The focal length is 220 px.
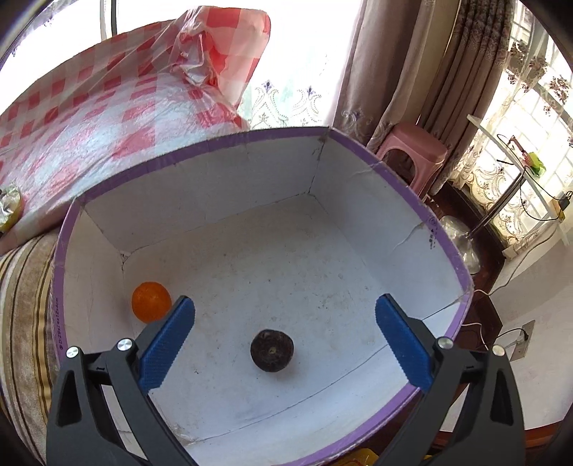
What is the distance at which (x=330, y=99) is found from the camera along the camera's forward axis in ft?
3.034

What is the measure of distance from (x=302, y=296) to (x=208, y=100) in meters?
0.287

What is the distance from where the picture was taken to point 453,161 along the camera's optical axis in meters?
0.983

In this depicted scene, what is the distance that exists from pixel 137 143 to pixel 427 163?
0.998m

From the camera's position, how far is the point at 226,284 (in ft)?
0.771

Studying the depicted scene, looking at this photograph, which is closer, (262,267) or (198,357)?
(198,357)

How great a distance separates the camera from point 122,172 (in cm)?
16.1

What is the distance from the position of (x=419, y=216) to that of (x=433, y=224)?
0.017m

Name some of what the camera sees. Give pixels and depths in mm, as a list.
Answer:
- orange (151, 300): 176 mm
- box (201, 150): 199 mm
- pink stool (412, 150): 797 mm
- dark round fruit (272, 351): 181 mm

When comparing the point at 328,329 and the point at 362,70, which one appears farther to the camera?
the point at 362,70

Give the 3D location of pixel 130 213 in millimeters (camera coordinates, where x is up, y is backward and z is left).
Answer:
(25, -196, 168)

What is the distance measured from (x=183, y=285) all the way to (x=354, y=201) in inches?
8.83

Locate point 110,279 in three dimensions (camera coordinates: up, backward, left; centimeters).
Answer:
(-4.8, -18.6, 19.5)

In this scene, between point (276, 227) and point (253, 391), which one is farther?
point (276, 227)

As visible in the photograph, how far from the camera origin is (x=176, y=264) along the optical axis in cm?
23.9

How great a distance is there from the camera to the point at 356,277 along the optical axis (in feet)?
0.843

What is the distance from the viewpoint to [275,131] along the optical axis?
8.71 inches

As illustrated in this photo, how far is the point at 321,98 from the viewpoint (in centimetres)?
92.7
